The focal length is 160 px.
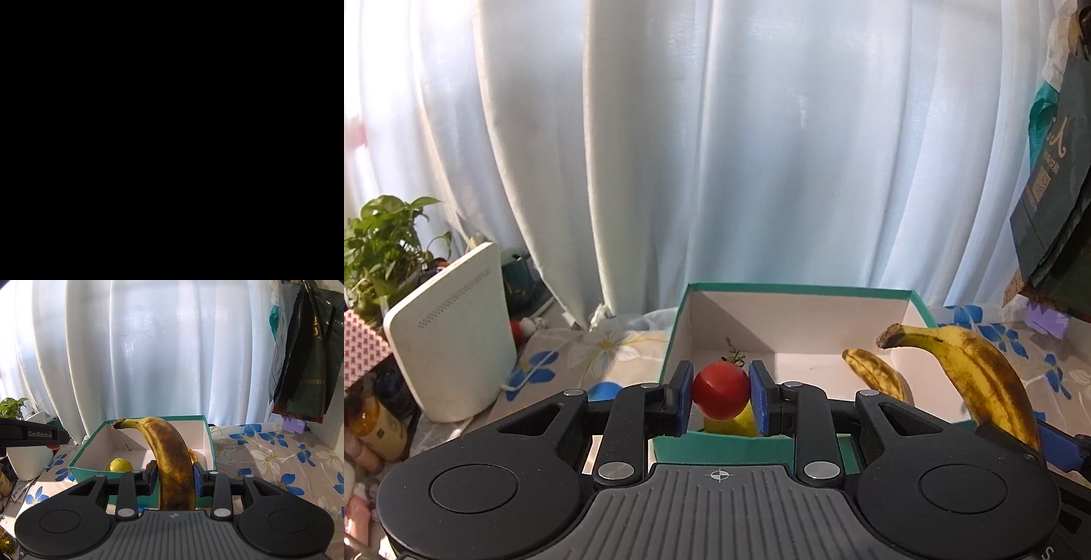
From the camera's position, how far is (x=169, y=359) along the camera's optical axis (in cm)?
50.7

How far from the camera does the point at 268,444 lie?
449mm

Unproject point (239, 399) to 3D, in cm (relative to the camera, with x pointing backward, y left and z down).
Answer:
(-55.7, -24.5, -7.5)

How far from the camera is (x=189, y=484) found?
0.12 metres

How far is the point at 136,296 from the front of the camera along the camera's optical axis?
396 millimetres

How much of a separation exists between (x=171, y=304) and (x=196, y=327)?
0.11 meters

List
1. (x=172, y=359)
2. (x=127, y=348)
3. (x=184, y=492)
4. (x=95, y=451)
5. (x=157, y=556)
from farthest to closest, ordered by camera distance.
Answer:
(x=172, y=359) > (x=127, y=348) > (x=95, y=451) > (x=184, y=492) > (x=157, y=556)

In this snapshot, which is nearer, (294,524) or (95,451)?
(294,524)

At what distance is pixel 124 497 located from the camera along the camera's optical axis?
66 mm

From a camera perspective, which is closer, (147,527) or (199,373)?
(147,527)

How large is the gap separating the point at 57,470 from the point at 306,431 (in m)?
0.91

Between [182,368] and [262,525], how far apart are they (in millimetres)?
524

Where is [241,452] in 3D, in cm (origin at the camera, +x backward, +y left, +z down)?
(-43.3, -20.1, 9.2)

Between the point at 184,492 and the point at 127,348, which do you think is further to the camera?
the point at 127,348

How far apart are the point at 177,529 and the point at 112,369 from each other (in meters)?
0.52

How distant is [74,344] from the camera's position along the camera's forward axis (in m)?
0.42

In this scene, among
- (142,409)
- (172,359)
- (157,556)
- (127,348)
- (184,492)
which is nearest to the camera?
(157,556)

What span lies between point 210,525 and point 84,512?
1.92 inches

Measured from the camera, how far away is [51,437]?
12.3 centimetres

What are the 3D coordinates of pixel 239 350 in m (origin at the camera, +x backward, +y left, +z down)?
(-0.469, -0.219, -0.230)

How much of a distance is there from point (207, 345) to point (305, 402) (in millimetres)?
346

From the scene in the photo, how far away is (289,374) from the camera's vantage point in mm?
291

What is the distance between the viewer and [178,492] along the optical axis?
0.11 metres
